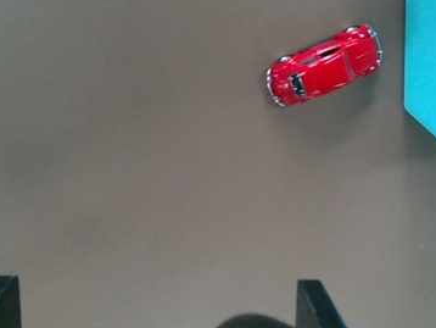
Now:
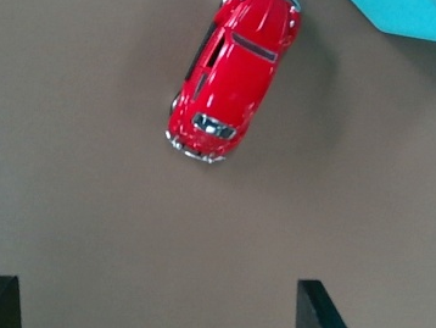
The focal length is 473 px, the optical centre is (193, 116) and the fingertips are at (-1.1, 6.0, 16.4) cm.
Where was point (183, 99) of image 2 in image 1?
[291, 61]
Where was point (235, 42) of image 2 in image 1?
[342, 55]
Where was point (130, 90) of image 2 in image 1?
[266, 35]
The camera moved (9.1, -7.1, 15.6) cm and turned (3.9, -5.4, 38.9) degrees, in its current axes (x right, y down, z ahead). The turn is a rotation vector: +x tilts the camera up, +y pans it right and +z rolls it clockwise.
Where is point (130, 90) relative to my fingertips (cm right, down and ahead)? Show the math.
In image 1: (266, 35)
Lens distortion: small
Corrected for the turn = (266, 35) rotated by (-3.9, 5.4, -38.9) degrees = (251, 22)
Parallax in x = 251 - 130 = 121 px
Pixels from centre = 251 - 193 = 58 px
Depth = (focal length * move right - pixels from centre * move ahead) / parallax = (473 * 9.1 - 58 * 15.6) / 121 = (4304.3 - 904.8) / 121 = 3399.5 / 121 = 28.1 cm
Right of the camera = (x - centre x) * depth / focal length = (130 - 193) * 28.1 / 473 = -3.7 cm
Down from the camera = (y - centre y) * depth / focal length = (90 - 116) * 28.1 / 473 = -1.5 cm
Offset = (right, down, depth) - fingertips = (-3.7, -1.5, 28.1) - (-1.1, 6.0, 16.4) = (-2.6, -7.5, 11.7) cm
Would the fingertips close on that exact spot? no
